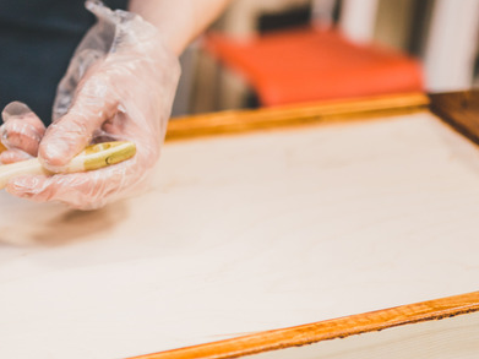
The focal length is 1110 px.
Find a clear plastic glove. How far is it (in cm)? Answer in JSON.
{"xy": [99, 112], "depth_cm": 80.6}
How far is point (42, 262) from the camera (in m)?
0.777
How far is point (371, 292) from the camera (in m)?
0.760
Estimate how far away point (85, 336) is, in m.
0.704
